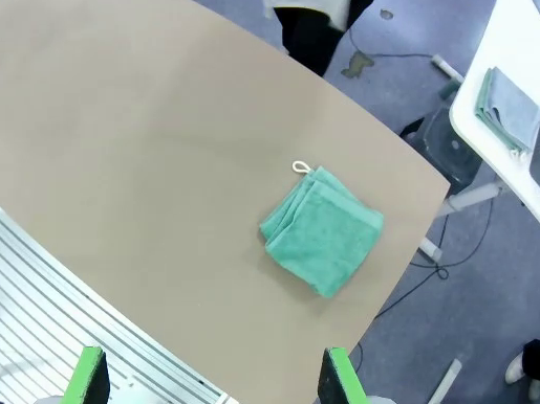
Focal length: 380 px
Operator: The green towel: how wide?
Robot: 173 millimeters
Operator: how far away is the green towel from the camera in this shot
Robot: 642 millimeters
